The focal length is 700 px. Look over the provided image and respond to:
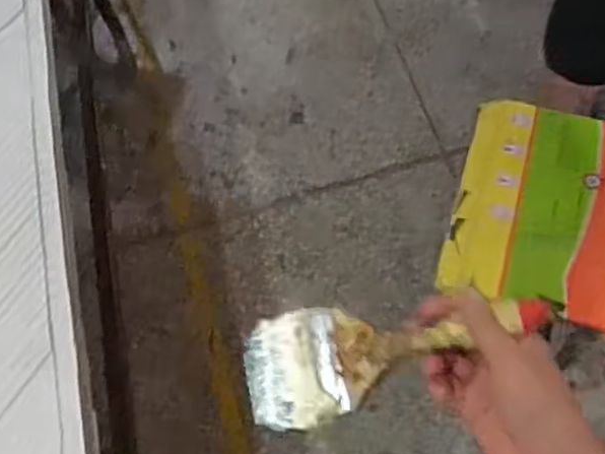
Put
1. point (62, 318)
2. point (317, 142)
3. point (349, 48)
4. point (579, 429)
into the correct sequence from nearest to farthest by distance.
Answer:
point (579, 429)
point (62, 318)
point (317, 142)
point (349, 48)

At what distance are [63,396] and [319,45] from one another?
1.379 meters

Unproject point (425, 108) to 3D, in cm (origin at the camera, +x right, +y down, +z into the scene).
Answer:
(30.7, -29.5, 173.1)

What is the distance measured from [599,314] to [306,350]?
53.8 cm

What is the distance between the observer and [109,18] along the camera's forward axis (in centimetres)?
191.6

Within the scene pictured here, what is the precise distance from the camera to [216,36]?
190.7 centimetres

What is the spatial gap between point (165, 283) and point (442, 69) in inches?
34.71

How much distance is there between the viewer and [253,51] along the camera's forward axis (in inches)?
73.58

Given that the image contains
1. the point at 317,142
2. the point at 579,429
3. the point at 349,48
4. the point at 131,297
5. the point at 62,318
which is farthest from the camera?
the point at 349,48

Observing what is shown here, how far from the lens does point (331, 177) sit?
65.18 inches

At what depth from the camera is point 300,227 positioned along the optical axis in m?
1.600

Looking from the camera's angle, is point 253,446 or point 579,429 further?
point 253,446

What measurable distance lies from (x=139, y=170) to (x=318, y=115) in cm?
45.2

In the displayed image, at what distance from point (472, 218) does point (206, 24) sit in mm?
1240

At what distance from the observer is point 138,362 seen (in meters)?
1.481

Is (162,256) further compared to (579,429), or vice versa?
(162,256)

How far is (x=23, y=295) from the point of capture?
0.727 m

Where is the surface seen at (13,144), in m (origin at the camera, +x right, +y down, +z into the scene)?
(-0.330, -0.094, 0.807)

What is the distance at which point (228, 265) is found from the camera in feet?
5.080

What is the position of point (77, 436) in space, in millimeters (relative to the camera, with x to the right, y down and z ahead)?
(-210, 195, 660)

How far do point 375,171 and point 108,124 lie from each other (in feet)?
2.209

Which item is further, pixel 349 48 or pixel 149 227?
pixel 349 48

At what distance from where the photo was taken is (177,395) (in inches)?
57.11
